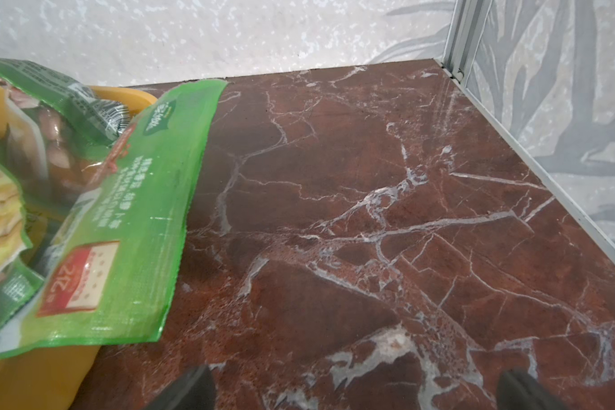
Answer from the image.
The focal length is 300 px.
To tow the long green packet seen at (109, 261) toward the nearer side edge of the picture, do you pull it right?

No.

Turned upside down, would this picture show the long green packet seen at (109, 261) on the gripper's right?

Yes.

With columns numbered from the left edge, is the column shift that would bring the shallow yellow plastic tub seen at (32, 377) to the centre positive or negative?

Positive.

